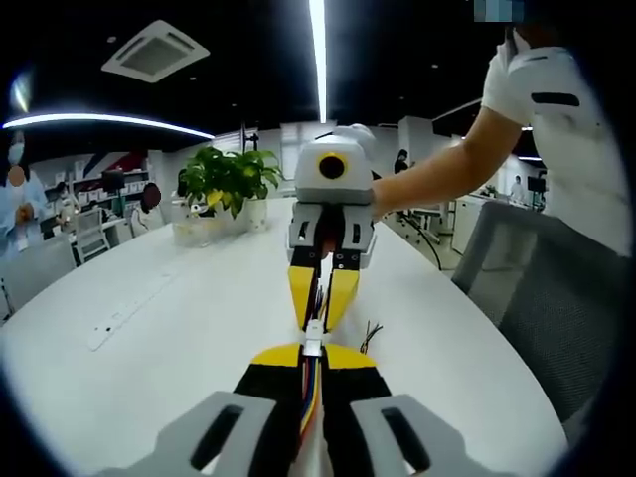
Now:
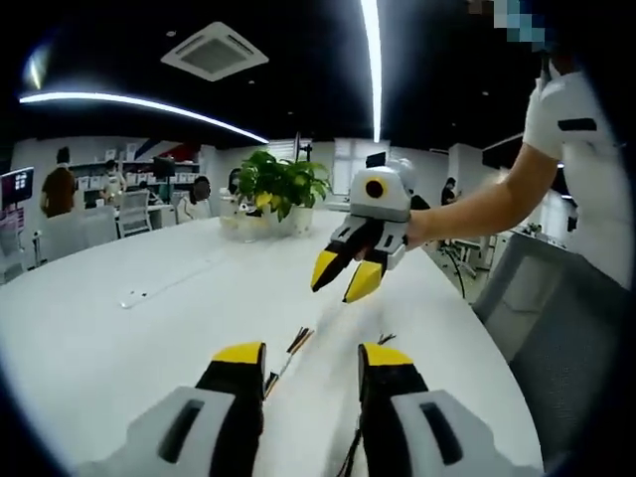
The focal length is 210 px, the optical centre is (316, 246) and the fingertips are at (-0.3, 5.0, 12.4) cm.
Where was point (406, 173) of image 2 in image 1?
[367, 140]
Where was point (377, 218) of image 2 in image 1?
[335, 202]
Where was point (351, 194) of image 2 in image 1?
[298, 174]
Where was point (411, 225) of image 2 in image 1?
[373, 202]
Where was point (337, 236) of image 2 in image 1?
[297, 234]
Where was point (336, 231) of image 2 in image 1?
[293, 223]
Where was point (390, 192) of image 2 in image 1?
[352, 168]
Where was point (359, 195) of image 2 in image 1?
[313, 177]
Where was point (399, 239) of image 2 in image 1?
[368, 229]
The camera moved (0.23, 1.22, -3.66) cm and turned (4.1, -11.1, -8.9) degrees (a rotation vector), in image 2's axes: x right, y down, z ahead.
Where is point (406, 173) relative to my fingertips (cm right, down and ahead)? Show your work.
Match in image 1: (367, 140)
Lens distortion: too large to triangulate
Estimated depth ≈ 23.9 cm
Right of the camera ≈ 11.6 cm
Down from the camera ≈ -9.4 cm
Offset = (right, down, depth) - fingertips = (11.6, -9.4, 23.9) - (-0.3, 5.0, 12.4) = (11.9, -14.4, 11.5) cm
Between the fingers? no
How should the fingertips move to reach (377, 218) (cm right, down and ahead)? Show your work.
Match in image 1: (335, 202)
Lens distortion: too large to triangulate
Estimated depth ≈ 26.8 cm
Right of the camera ≈ 8.1 cm
Down from the camera ≈ -3.8 cm
Offset = (right, down, depth) - fingertips = (8.1, -3.8, 26.8) - (-0.3, 5.0, 12.4) = (8.4, -8.8, 14.4) cm
Between the fingers? no
